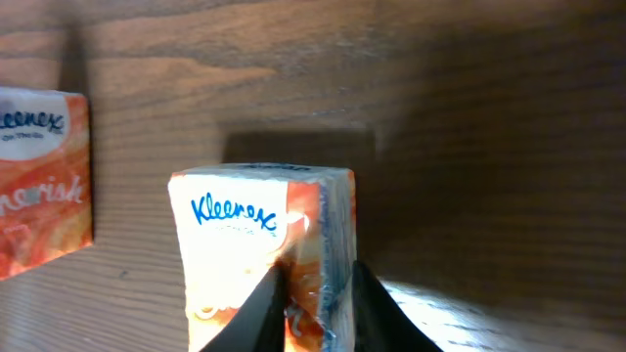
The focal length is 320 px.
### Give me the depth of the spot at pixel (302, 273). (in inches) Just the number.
3.3

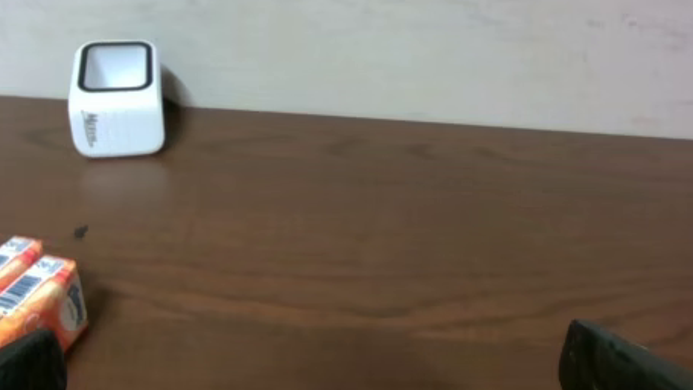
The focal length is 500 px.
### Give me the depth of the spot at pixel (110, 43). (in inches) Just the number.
19.9

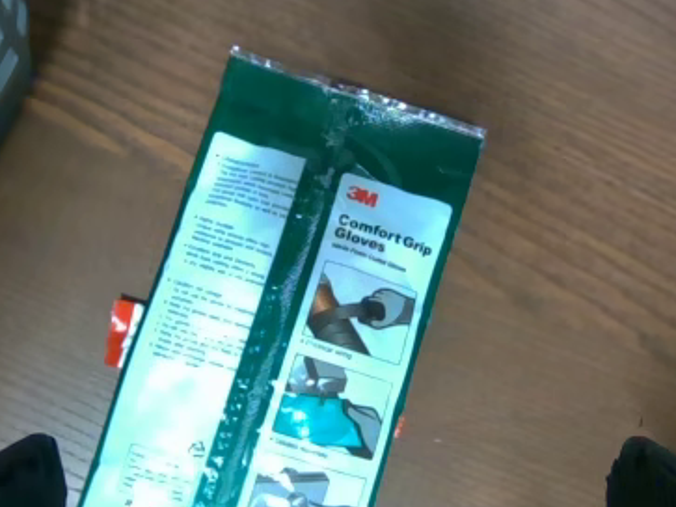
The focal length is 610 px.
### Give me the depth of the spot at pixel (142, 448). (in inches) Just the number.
11.2

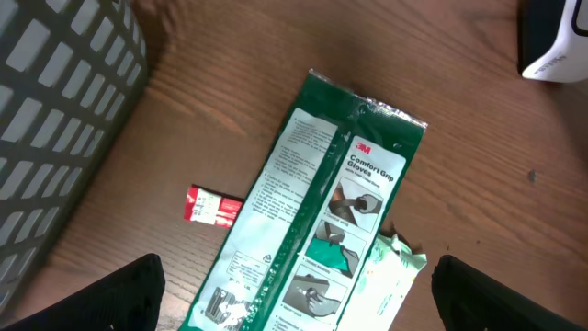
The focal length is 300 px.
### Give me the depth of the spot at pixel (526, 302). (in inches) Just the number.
2.5

